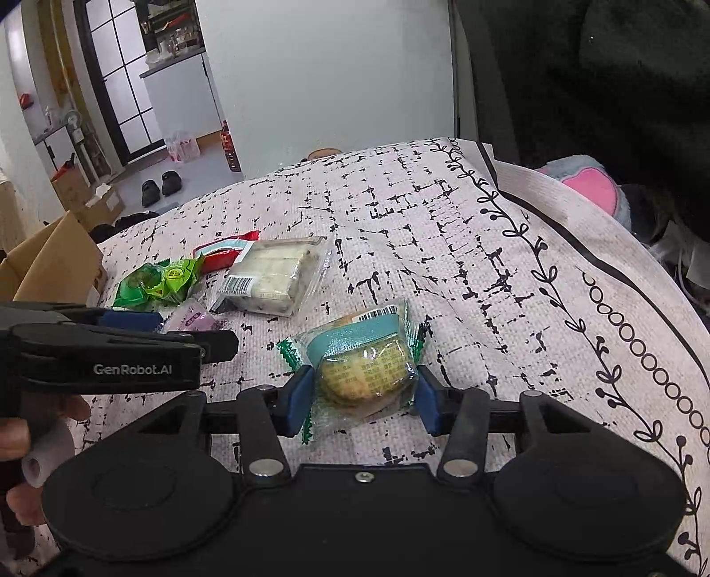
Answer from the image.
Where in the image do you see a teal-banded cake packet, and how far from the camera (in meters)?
(366, 360), 0.132 meters
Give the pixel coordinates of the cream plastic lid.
This photo doesn't show any cream plastic lid.
